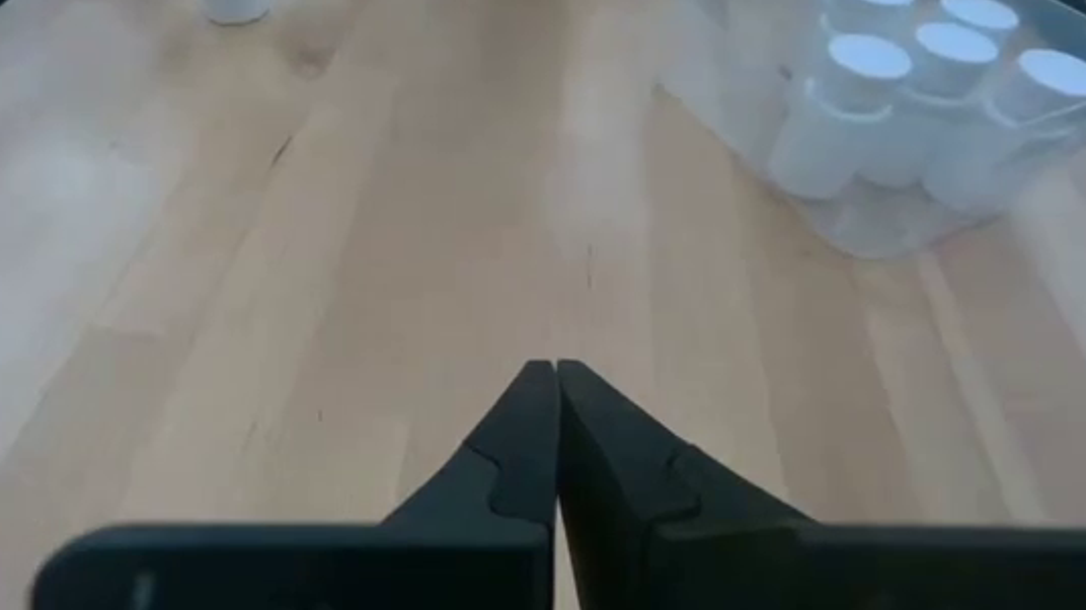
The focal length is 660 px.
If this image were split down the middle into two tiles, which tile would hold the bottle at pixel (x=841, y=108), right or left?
right
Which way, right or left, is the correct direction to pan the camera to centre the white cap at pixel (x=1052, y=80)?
right
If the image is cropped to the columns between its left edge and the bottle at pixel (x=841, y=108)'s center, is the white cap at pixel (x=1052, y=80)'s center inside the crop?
no
